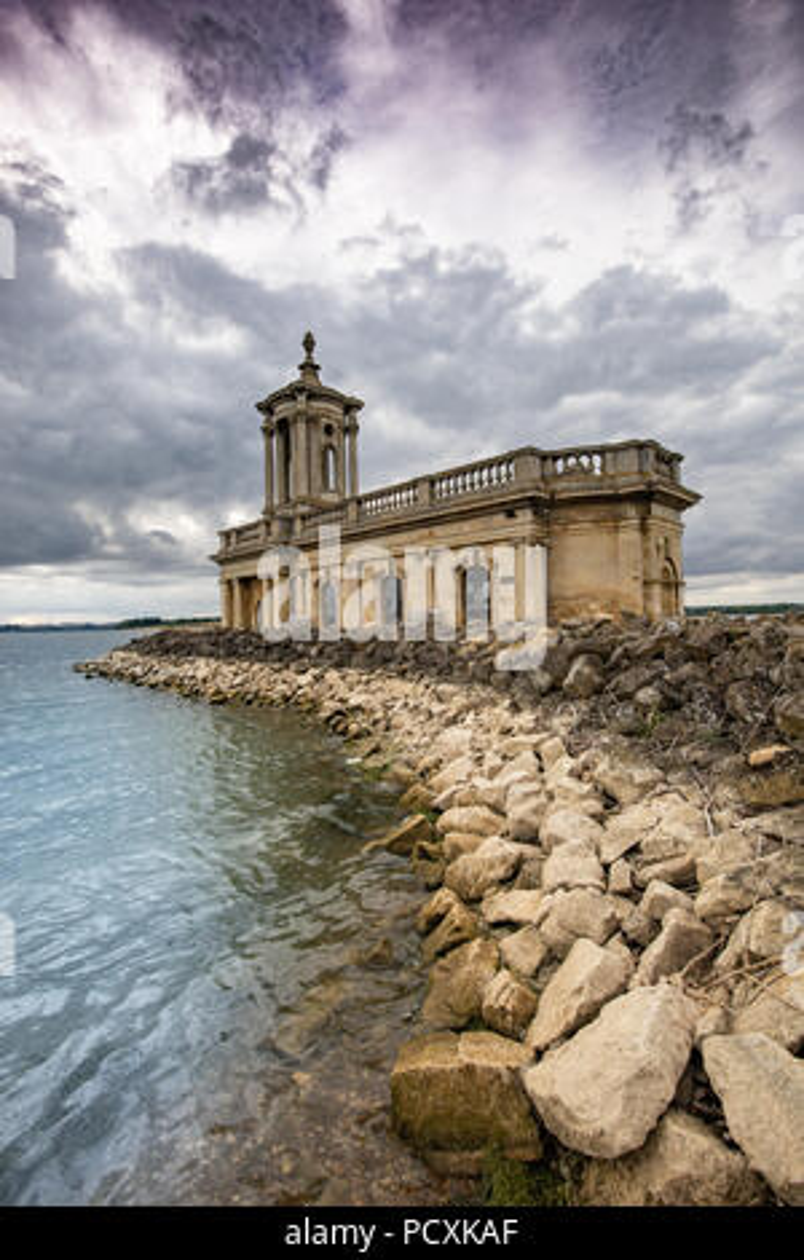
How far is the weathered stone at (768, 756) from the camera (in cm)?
485.5
